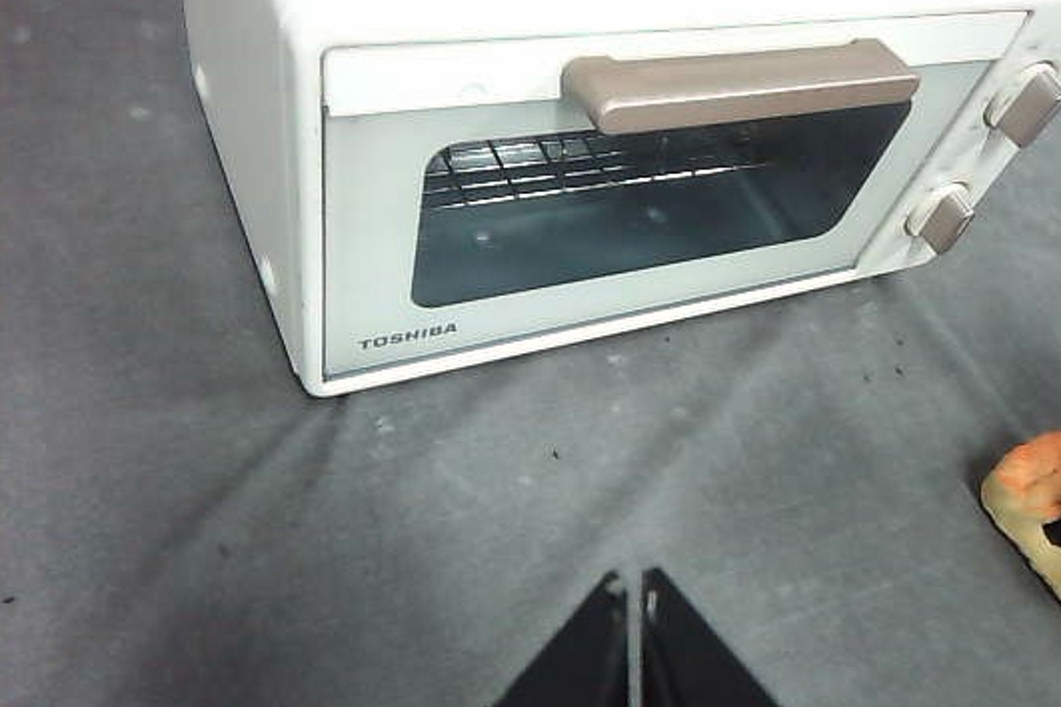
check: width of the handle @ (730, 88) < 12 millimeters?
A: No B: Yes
A: No
